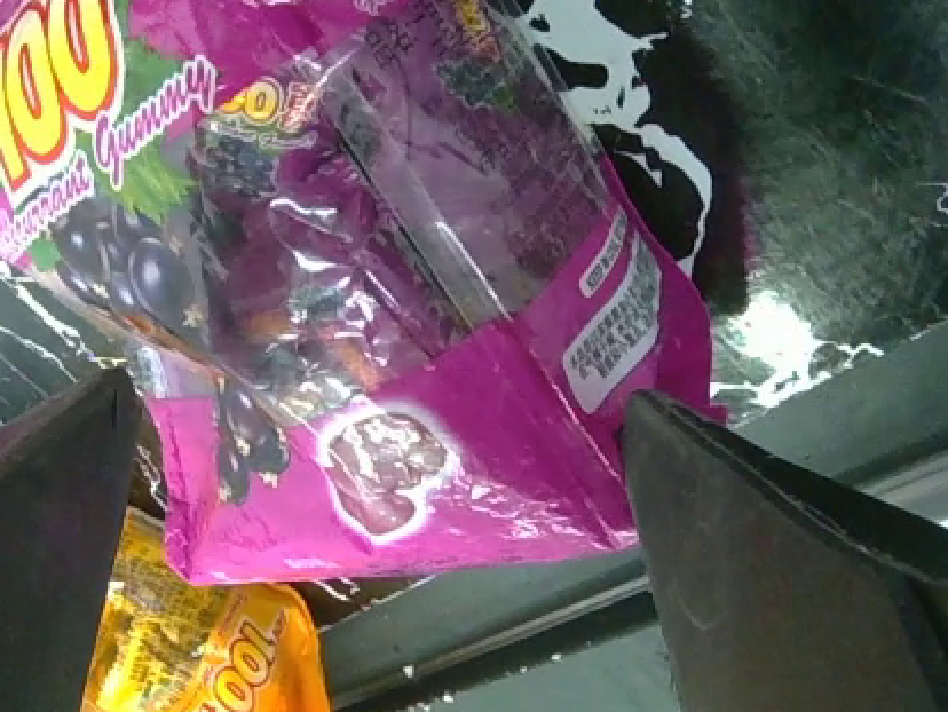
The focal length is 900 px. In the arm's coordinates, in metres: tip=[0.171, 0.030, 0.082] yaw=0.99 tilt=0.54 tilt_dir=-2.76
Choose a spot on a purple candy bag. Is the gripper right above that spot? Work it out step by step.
Purple candy bag: pixel (241, 101)
Going straight down, the gripper lands at: (369, 406)
Error right in the image ≈ -0.021 m
Error up in the image ≈ 0.050 m
Image right, in the arm's axes = (cos(yaw), sin(yaw)) = (cos(0.99), sin(0.99)) = (0.549, 0.836)
Image up, in the arm's axes = (-sin(yaw), cos(yaw)) = (-0.836, 0.549)
Move = error right × image right + error up × image up = -0.021 × (0.549, 0.836) + 0.050 × (-0.836, 0.549) = (-0.053, 0.010) m
New position = tip + move = (0.171, 0.030) + (-0.053, 0.010) = (0.118, 0.040) m
Length of the move = √((-0.053)² + 0.010²) = 0.054 m
Lined up (within 0.02 m)? 0.054 ≥ 0.02, so no
